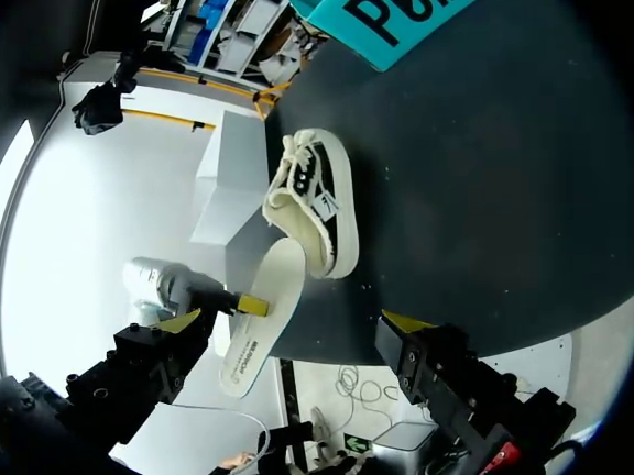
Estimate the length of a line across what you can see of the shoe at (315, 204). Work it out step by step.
Real span ≈ 13.6 cm
Endpoints: (262, 210), (353, 200)
Span in pixels = √((353 − 262)² + (210 − 200)²) = 92 px
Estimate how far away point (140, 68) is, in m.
1.335
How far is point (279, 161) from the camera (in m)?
0.562
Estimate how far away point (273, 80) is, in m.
2.178
